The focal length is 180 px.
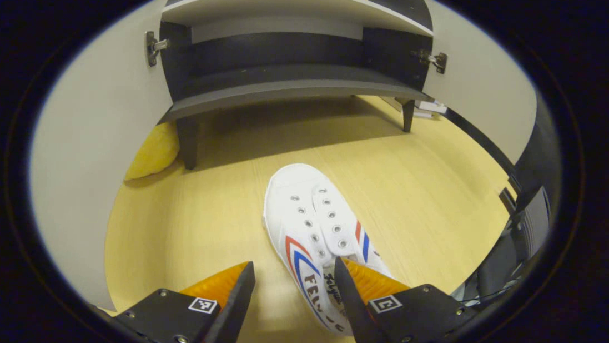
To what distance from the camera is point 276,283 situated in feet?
0.468

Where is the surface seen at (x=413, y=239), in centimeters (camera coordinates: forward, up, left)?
(18.0, -9.6, -14.2)

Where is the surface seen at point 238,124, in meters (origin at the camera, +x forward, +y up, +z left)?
(0.356, 0.117, 0.142)

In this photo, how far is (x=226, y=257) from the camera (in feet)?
0.515

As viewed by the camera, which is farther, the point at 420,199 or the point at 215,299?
the point at 420,199

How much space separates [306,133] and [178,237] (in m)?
0.293

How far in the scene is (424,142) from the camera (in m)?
0.346

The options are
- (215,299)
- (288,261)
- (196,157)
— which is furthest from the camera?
(196,157)

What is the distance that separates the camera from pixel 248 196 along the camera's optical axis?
8.86 inches

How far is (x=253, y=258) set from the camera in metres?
0.162

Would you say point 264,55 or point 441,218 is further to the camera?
point 264,55

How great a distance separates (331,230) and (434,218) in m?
0.176

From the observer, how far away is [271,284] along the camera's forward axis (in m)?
0.141

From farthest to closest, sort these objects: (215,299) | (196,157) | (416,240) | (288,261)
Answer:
(196,157) → (416,240) → (288,261) → (215,299)

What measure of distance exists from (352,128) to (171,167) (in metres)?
0.369

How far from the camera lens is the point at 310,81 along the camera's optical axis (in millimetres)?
232

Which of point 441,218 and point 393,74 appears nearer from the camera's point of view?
point 441,218

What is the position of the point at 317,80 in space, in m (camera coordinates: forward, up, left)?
(0.237, 0.156, -0.021)

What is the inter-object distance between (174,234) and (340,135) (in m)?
0.336

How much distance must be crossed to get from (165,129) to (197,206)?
0.149 metres

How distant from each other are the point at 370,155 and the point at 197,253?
0.308 metres

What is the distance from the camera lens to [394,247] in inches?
6.84

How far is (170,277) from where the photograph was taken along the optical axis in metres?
0.124
